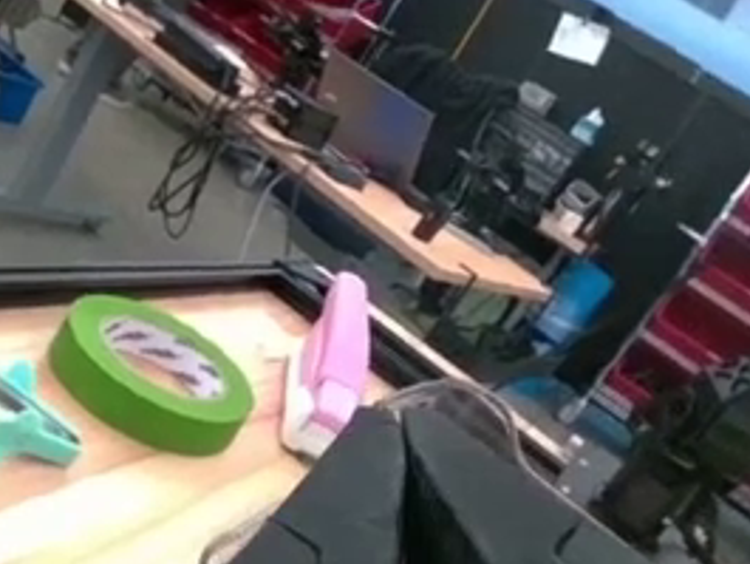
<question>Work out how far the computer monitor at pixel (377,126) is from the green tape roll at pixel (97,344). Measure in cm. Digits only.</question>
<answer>191.1</answer>
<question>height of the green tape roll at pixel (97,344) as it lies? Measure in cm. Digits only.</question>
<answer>2.6</answer>
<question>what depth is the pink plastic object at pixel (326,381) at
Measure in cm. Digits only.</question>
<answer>58.1</answer>
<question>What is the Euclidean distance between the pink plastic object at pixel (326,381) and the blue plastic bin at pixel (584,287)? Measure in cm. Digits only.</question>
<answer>420.1</answer>
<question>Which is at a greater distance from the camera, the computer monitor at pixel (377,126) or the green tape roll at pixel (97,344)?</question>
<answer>computer monitor</answer>
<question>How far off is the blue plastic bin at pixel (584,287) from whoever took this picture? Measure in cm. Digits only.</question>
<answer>457.3</answer>
